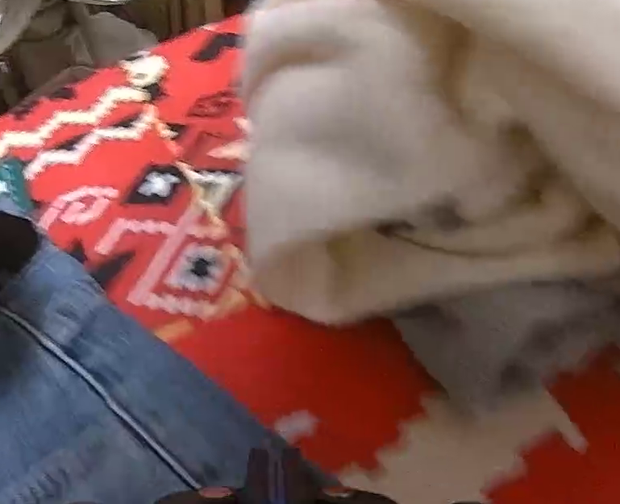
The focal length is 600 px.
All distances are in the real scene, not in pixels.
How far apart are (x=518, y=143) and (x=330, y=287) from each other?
7.6cm

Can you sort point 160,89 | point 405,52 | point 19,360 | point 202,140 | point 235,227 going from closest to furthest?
point 405,52 → point 19,360 → point 235,227 → point 202,140 → point 160,89

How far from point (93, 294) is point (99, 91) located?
174mm

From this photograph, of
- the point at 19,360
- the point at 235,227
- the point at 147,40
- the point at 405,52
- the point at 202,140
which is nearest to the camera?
the point at 405,52

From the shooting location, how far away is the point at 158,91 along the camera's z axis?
32.1 cm

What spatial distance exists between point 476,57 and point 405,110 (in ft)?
0.08

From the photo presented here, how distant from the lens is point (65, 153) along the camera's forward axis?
0.956 feet

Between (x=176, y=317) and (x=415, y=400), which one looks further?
(x=176, y=317)

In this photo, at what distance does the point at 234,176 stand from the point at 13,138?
0.485 feet

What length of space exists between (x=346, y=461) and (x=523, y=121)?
109mm

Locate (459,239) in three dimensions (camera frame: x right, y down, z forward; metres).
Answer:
(0.046, -0.004, 0.180)

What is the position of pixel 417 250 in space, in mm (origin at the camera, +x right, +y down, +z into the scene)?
(33, -1, 184)

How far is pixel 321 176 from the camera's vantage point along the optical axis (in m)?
0.17

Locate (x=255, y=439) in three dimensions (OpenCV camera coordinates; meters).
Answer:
(-0.016, 0.055, 0.171)

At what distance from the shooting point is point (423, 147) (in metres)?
0.17

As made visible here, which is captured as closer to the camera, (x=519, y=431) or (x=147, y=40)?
(x=519, y=431)

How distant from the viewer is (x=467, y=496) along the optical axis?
0.16m

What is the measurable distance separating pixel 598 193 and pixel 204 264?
145 millimetres

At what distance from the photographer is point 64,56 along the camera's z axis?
4.025 ft

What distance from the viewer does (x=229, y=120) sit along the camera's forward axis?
29.1cm

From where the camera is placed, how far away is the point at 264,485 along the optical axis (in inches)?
3.93

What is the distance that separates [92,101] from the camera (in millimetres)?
325

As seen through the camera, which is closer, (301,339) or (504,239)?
(504,239)
